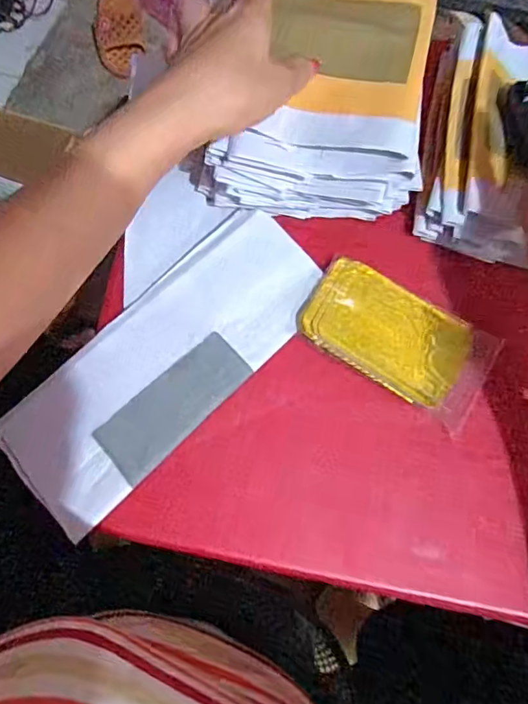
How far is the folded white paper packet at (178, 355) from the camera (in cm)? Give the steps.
Endpoints: (30, 491), (295, 242)
Physical size: about 24.5 cm
Size in pixels = sqrt((295 - 30)^2 + (491 - 242)^2) = 364 px
Focal length: about 500 px
Distance = focal length * physical size / size in pixels = 500 * 24.5 / 364 = 33.7 cm
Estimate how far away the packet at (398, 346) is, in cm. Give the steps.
Endpoints: (316, 286), (480, 392)
Physical size: about 13.3 cm
Size in pixels = sqrt((480 - 316)^2 + (392 - 286)^2) = 195 px
Distance = focal length * physical size / size in pixels = 500 * 13.3 / 195 = 34.1 cm
